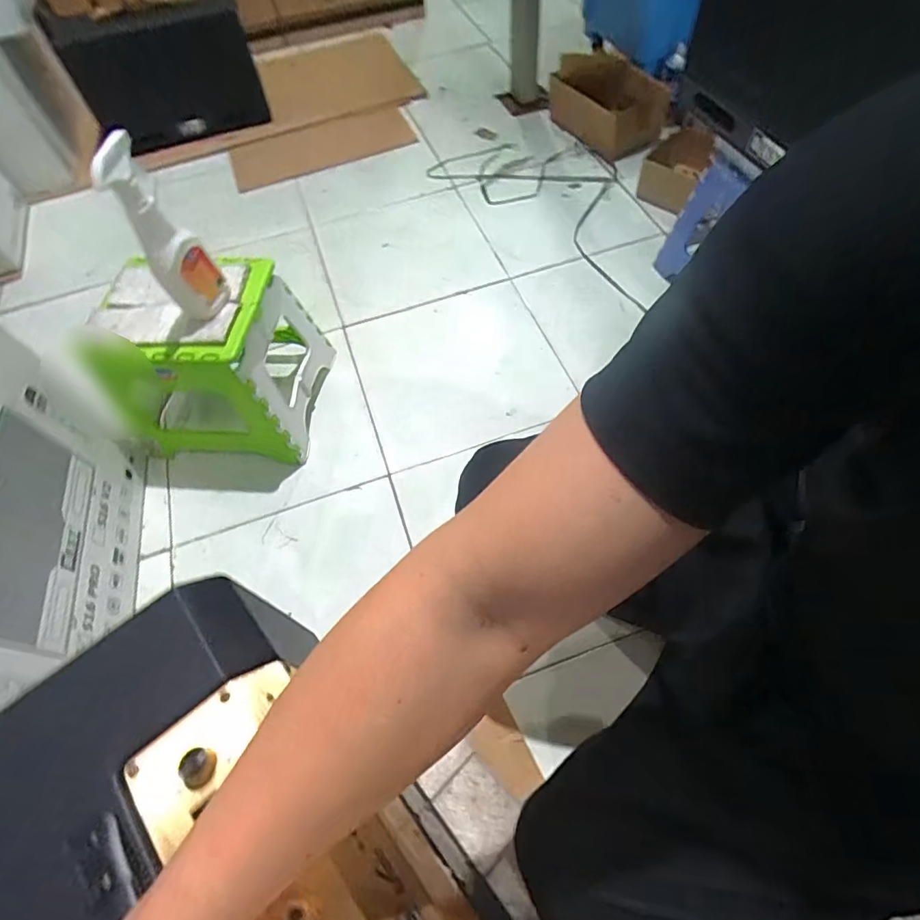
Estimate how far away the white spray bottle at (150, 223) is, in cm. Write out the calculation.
Edges: (101, 145), (216, 315)
Real size: about 28.2 cm
Size in pixels = sqrt((216 - 101)^2 + (315 - 145)^2) = 205 px
Focal length: about 500 px
Depth = focal length * real size / size in pixels = 500 * 28.2 / 205 = 68.8 cm
